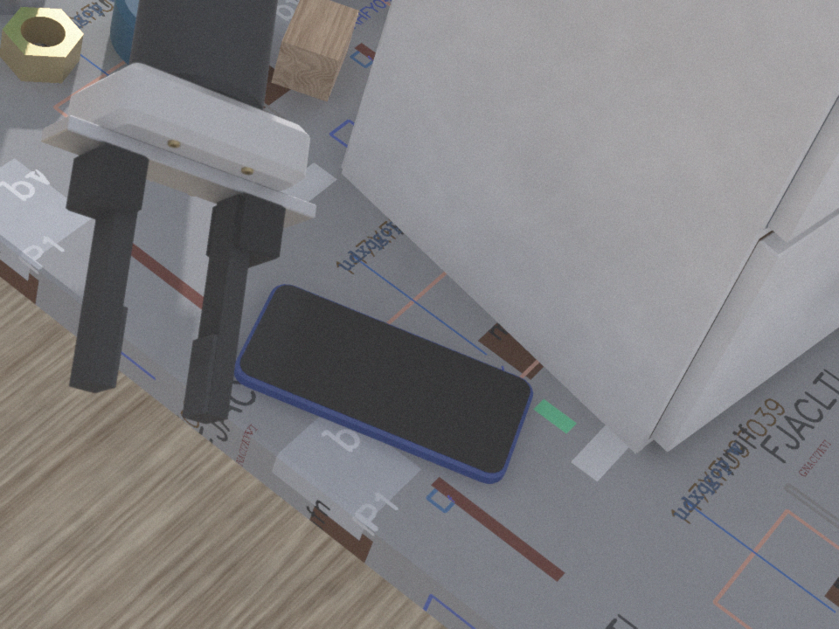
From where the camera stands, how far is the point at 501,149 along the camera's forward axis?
99.9 centimetres

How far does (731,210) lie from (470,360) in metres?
0.185

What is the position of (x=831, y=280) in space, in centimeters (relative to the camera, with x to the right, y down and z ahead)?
(21.2, -1.7, 101.7)

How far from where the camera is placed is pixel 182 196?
1064 mm

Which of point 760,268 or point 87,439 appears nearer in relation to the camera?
point 760,268

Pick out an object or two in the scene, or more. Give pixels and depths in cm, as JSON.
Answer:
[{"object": "phone", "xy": [384, 383], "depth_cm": 100.5}]

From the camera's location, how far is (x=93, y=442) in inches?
69.26

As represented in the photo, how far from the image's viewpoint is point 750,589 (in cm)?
98.7

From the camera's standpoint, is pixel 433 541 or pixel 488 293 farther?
pixel 488 293

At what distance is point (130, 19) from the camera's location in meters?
1.095

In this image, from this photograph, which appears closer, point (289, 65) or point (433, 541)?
point (433, 541)

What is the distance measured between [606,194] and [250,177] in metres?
0.237

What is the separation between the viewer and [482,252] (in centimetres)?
104.5

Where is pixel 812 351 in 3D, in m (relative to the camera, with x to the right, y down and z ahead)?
(0.220, 0.021, 1.104)

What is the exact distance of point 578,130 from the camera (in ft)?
3.124

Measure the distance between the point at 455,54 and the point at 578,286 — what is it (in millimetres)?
132

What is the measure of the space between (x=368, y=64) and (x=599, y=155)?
0.258 m

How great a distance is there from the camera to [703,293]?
93.8 cm
